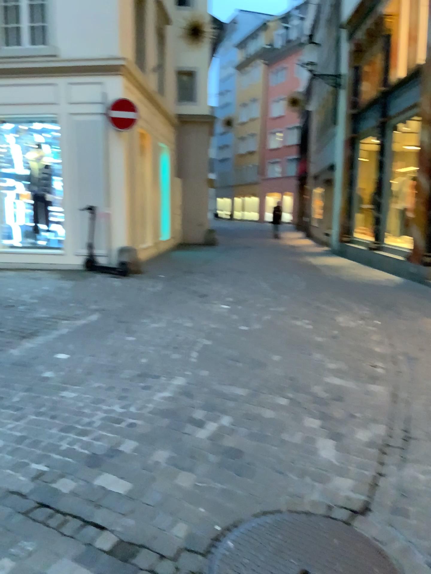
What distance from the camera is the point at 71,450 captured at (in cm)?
250

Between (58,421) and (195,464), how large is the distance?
932 millimetres

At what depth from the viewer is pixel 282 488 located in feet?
7.33

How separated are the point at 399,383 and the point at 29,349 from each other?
10.1 ft

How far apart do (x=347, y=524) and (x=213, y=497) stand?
0.59 metres

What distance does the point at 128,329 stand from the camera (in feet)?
15.7

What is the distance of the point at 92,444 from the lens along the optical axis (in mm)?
2564

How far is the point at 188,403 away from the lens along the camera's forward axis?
3.09 meters

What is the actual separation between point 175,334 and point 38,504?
103 inches

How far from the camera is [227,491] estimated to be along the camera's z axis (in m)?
2.21

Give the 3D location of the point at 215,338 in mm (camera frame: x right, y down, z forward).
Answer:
(8, 540, 4469)

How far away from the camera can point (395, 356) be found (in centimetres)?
409

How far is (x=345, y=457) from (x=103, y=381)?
69.8 inches

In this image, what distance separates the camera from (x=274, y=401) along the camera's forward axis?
3.15 meters

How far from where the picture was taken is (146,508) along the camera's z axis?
2066 millimetres

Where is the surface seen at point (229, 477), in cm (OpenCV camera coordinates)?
(7, 95, 231)

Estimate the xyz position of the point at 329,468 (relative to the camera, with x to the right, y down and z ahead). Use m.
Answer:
(0.58, 0.94, 2.40)
